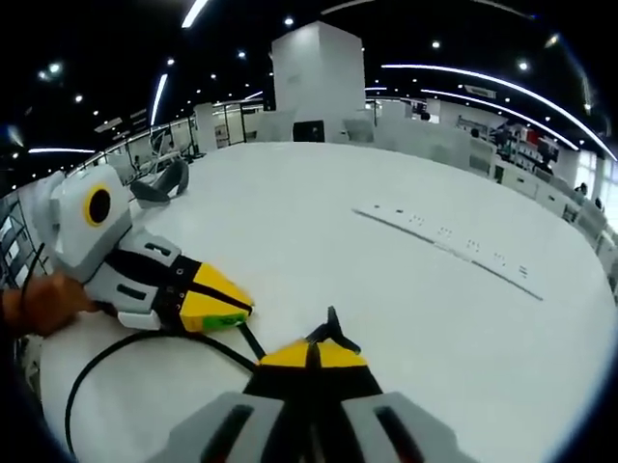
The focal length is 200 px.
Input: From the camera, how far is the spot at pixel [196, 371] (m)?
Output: 0.104 meters or so.
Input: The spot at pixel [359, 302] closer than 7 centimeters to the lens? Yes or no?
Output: no
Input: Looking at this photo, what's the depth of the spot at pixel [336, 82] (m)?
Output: It's 2.086 meters away.
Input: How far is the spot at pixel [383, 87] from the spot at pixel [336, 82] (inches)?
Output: 141.4 inches or so.
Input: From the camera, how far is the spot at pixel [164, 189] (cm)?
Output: Estimated at 41.2 centimeters.
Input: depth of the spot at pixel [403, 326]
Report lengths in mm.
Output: The spot at pixel [403, 326] sits about 130 millimeters away.
